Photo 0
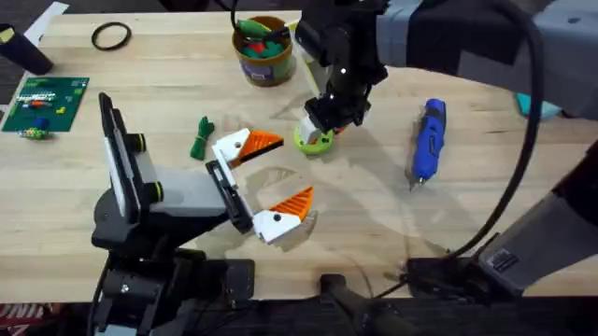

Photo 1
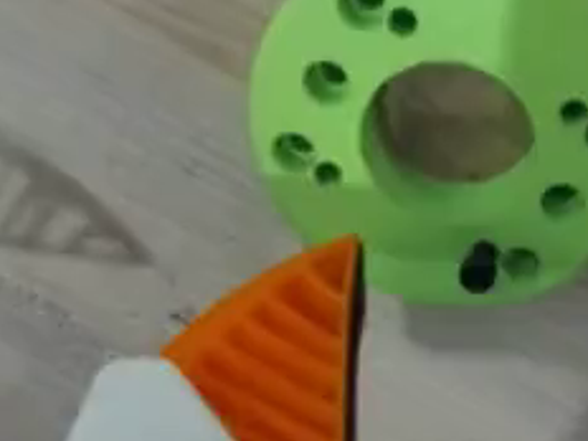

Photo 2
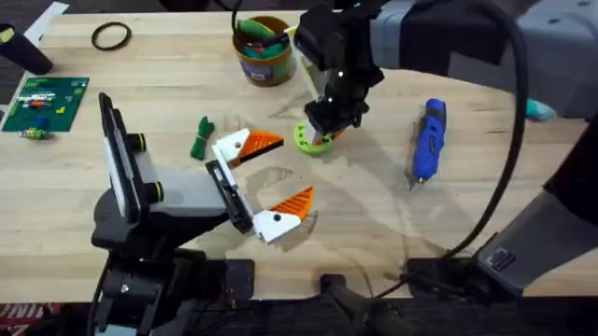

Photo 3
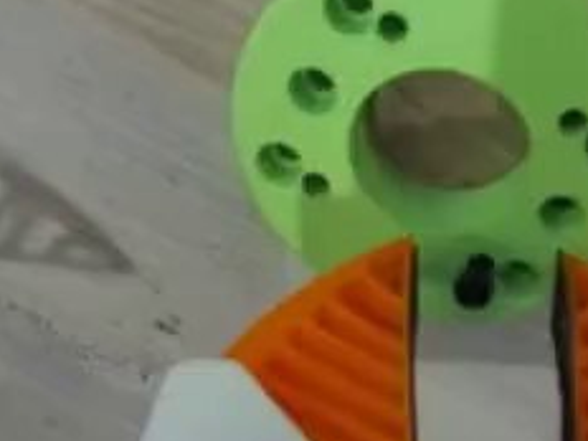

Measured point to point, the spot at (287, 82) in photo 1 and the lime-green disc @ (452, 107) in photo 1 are 4.0 cm apart.
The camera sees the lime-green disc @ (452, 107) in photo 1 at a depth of 21.2 cm.
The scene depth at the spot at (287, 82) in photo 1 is 19.6 cm.
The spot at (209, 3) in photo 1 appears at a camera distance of 21.8 cm.
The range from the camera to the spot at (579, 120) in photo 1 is 18.7 cm.
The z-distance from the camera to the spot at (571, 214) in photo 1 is 19.7 cm.
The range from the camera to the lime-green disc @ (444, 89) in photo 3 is 20.1 cm.
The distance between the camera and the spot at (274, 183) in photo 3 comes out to 21.1 cm.
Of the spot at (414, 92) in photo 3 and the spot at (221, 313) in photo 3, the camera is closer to the spot at (414, 92) in photo 3.
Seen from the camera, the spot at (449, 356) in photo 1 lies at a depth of 24.9 cm.
